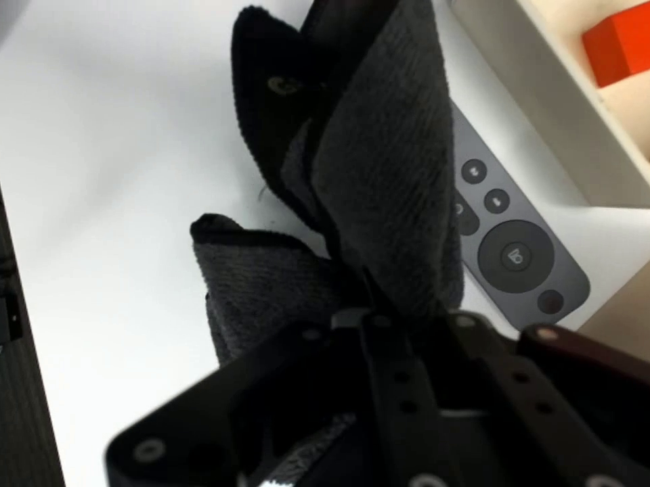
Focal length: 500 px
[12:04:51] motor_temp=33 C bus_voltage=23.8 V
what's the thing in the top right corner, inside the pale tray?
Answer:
it's a bright red-orange block.
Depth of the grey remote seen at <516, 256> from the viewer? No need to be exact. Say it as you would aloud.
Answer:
Two hundred sixty-eight millimetres.
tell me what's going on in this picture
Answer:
a black gripper is holding a dark grey cloth over a white surface, with a grey remote and a pale box holding a red-orange block off to the right.
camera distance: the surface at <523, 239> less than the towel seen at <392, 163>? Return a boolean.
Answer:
False
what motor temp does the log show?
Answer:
the motor temp is 33 C.
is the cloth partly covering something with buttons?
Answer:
yes, it is
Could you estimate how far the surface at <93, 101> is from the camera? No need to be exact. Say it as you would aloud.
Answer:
Two hundred seventy-eight millimetres.
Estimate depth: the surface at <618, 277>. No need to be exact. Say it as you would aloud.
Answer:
Two hundred seventy-three millimetres.
